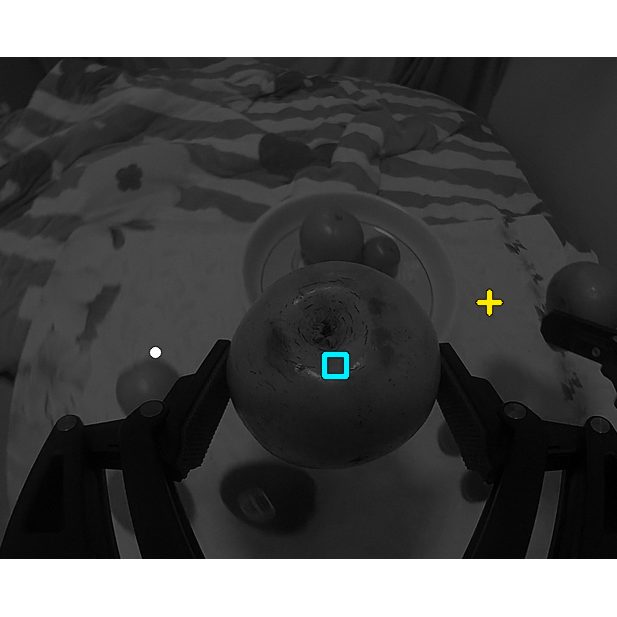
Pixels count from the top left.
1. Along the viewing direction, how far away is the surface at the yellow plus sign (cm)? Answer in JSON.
{"estimate_cm": 30.6}
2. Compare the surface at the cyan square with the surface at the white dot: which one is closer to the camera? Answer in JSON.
{"estimate": "surface at the cyan square"}
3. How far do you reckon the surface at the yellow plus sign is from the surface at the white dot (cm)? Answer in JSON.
{"estimate_cm": 33.3}
